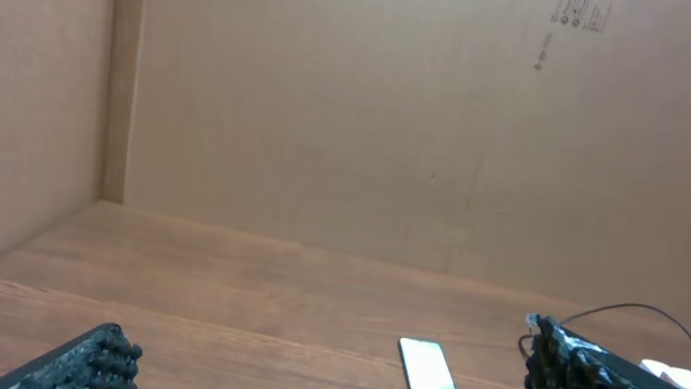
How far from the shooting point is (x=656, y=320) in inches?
41.97

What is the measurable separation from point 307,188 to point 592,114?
2.170ft

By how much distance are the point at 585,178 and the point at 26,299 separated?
44.25 inches

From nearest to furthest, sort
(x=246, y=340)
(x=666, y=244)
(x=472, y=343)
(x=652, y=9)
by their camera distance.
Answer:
(x=246, y=340) < (x=472, y=343) < (x=652, y=9) < (x=666, y=244)

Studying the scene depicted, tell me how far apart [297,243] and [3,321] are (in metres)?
0.585

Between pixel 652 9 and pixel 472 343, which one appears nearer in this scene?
pixel 472 343

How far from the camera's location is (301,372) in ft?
2.047

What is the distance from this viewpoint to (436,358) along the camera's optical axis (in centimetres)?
72.3

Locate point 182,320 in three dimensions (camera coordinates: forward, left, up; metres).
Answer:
(0.673, 0.262, -0.203)

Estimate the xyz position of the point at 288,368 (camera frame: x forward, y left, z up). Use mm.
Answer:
(627, 86, -259)

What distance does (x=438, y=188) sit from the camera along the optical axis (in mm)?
1006

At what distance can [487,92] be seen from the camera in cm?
94.1

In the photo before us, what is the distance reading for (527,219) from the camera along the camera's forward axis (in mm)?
1025

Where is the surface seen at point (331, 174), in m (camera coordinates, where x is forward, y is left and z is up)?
(0.997, 0.034, 0.047)

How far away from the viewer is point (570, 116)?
954 mm

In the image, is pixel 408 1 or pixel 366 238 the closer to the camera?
pixel 408 1

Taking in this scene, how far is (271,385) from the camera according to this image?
58.9 cm

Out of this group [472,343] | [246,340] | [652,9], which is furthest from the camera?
[652,9]

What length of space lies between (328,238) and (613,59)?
744 mm

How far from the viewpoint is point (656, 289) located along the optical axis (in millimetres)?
1064

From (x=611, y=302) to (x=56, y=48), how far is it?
1.357 metres

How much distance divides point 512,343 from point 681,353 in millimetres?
427

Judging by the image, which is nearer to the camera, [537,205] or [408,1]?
[408,1]
